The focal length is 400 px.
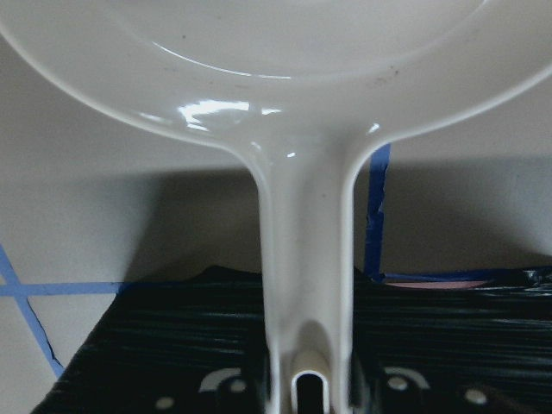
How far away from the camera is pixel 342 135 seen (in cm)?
14.0

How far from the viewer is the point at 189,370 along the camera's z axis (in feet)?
0.648

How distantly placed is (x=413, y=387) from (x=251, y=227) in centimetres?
14.2

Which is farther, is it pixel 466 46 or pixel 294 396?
pixel 466 46

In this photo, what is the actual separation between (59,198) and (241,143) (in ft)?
0.484

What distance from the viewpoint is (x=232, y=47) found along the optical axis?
0.544 ft

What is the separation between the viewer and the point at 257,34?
166 millimetres

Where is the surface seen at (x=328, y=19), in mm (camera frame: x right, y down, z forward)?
(21, -78, 165)

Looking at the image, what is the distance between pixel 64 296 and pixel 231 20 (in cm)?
21.1

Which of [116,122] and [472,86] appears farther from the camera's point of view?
[116,122]

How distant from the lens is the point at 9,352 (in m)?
0.298

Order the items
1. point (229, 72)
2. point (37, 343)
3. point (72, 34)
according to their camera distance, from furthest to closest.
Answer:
1. point (37, 343)
2. point (229, 72)
3. point (72, 34)

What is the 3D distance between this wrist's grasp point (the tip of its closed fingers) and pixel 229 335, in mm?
67

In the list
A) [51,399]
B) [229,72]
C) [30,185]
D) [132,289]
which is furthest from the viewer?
[132,289]

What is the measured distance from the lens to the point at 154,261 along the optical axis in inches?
9.92

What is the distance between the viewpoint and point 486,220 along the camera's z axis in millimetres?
231

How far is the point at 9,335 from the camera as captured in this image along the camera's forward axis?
0.947 feet

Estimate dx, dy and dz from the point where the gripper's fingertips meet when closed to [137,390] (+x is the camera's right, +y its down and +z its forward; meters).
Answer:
(-0.078, 0.028, 0.027)

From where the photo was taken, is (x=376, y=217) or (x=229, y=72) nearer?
(x=229, y=72)

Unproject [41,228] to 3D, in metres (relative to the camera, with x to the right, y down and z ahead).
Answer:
(-0.142, 0.012, 0.241)

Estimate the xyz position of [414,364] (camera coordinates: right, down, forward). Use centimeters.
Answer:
(6.9, 7.8, 20.1)

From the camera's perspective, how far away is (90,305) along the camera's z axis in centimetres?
27.2

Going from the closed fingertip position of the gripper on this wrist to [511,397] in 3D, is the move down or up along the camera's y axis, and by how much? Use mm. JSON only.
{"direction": "down", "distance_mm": 29}

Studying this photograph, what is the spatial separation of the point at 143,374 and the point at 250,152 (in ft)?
0.425

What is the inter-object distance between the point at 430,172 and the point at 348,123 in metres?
0.094

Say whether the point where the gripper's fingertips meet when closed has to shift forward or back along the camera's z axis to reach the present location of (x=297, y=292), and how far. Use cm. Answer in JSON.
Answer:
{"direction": "back", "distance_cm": 2.0}

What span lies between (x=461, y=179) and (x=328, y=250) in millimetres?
119
